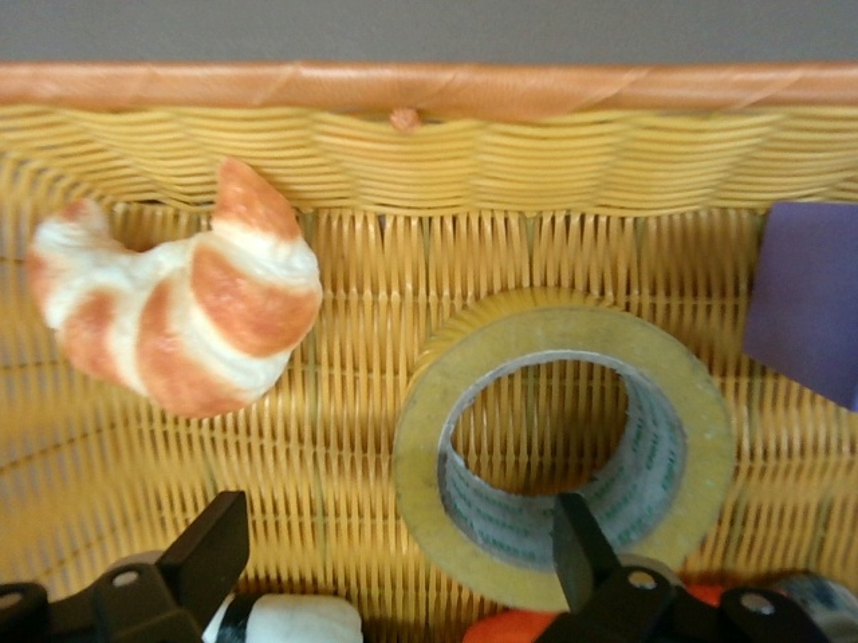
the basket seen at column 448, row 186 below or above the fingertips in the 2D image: above
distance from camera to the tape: 185 mm
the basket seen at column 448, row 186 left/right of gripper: right
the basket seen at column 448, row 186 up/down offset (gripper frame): up 110 mm
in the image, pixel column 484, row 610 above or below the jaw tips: below
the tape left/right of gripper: right
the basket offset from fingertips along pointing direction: 30 mm
